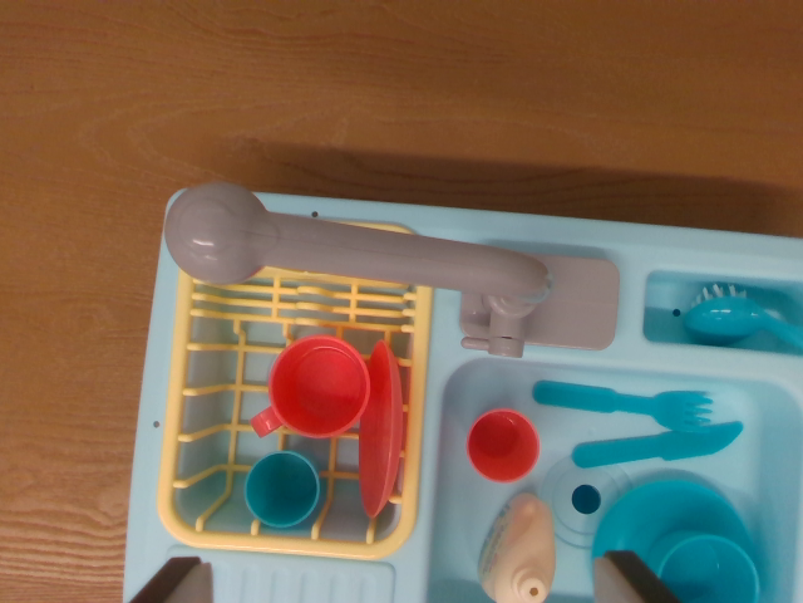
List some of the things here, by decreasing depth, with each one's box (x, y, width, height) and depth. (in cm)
1. red cup: [467, 408, 73, 74]; 48.1 cm
2. blue toy knife: [572, 422, 171, 47]; 47.8 cm
3. red cup: [251, 335, 119, 103]; 47.5 cm
4. yellow dish rack: [158, 268, 275, 291]; 47.2 cm
5. teal cup: [646, 531, 113, 72]; 46.7 cm
6. teal cup: [245, 451, 75, 78]; 46.4 cm
7. toy sink: [124, 193, 679, 410]; 45.0 cm
8. red plate: [359, 342, 45, 176]; 42.5 cm
9. beige toy bottle: [478, 494, 78, 109]; 39.7 cm

